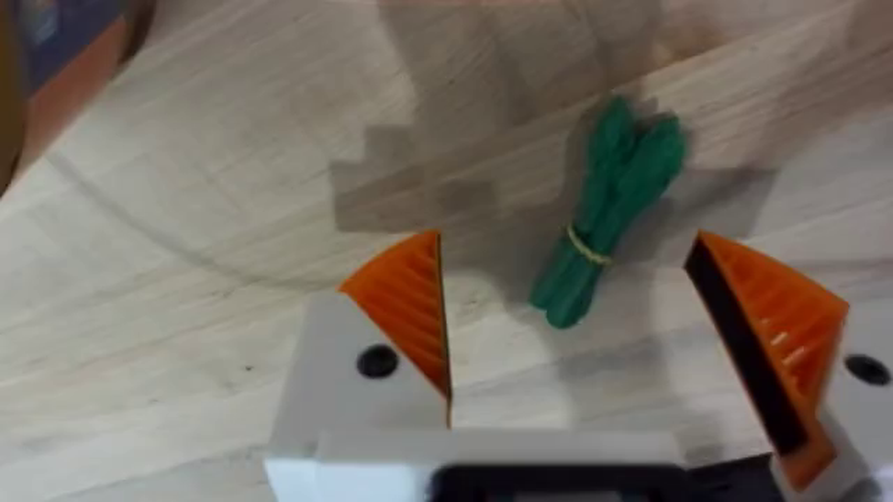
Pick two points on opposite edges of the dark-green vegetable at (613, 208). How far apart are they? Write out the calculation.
Actual size ≈ 10.2 cm
Edge pixels: (569, 326), (647, 121)
Size in pixels = √((647 − 569)² + (326 − 121)²) = 219 px
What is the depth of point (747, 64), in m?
0.19
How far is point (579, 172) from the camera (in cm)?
21.4
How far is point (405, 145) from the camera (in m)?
0.21
